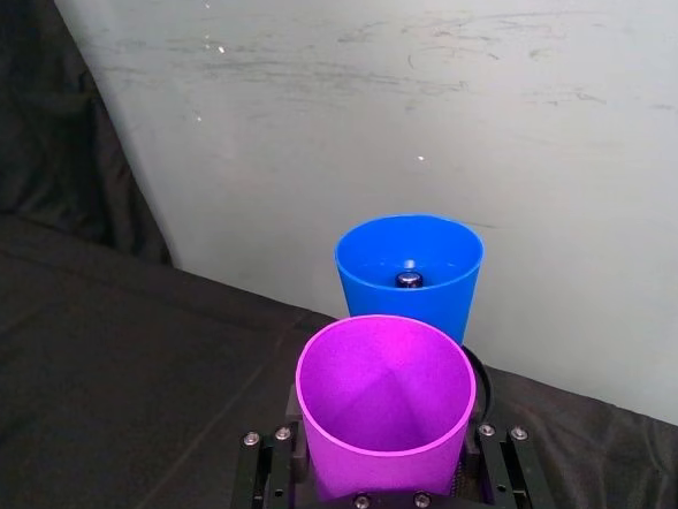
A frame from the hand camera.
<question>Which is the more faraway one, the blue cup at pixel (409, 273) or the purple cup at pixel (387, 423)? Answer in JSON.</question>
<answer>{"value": "blue cup"}</answer>
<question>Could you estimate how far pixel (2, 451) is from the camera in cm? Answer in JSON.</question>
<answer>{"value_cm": 33.9}</answer>
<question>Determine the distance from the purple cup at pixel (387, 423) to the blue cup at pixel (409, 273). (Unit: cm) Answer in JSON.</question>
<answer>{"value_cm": 8.0}</answer>
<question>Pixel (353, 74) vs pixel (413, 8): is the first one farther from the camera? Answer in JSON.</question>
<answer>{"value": true}</answer>
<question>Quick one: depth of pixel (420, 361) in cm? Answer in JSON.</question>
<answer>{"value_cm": 14.8}</answer>
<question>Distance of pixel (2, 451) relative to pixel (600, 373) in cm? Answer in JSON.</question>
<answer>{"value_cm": 72.2}</answer>
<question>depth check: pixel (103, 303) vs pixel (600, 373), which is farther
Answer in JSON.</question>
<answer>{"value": "pixel (600, 373)"}</answer>
